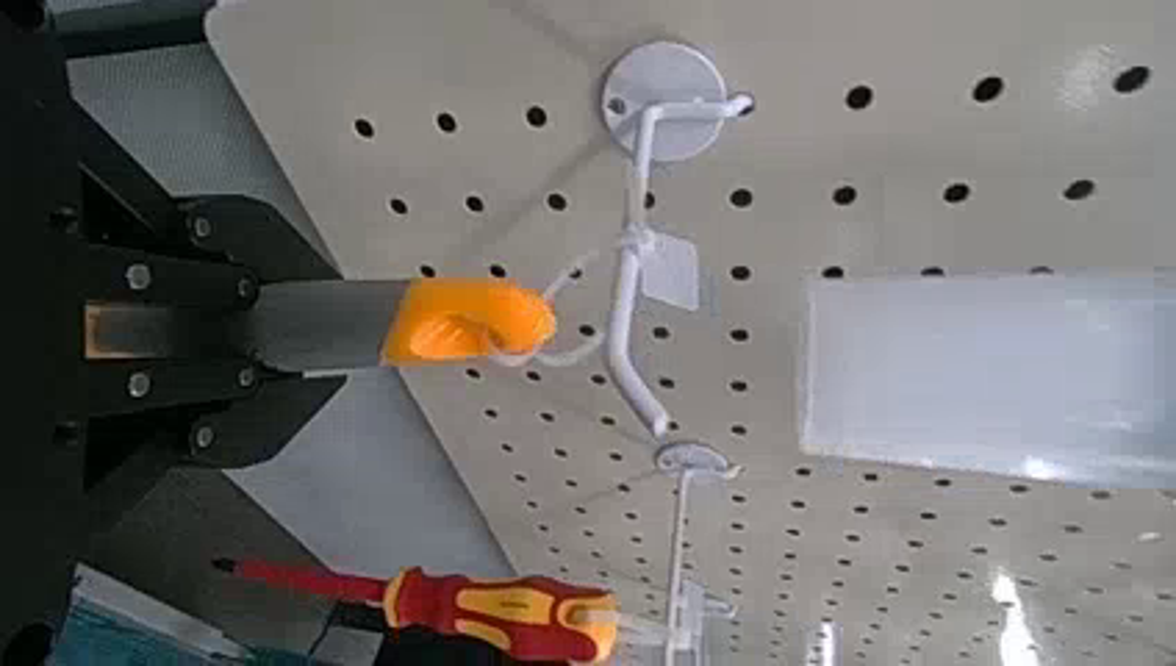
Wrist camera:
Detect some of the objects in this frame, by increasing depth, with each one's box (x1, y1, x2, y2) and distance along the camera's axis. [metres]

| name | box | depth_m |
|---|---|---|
| white rectangular panel | [802, 272, 1176, 488] | 0.085 |
| white metal hook | [605, 94, 752, 438] | 0.102 |
| white pegboard | [208, 0, 1176, 663] | 0.187 |
| white metal hook | [655, 441, 741, 666] | 0.281 |

